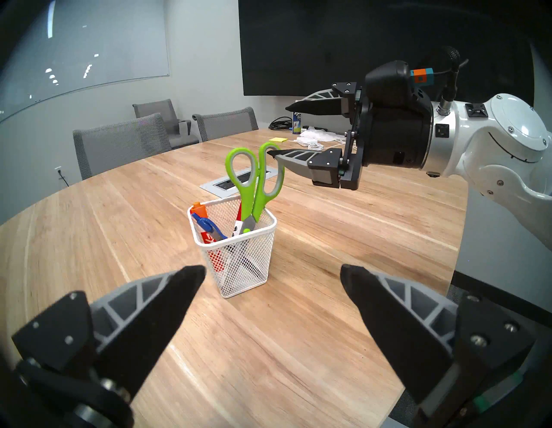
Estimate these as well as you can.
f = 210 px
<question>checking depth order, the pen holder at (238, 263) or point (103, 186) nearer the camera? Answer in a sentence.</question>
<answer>The pen holder at (238, 263) is closer to the camera.</answer>
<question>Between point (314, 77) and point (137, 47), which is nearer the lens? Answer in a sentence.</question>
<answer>Point (314, 77) is nearer.</answer>
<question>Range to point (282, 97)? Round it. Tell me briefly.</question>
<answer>About 1.43 m.</answer>
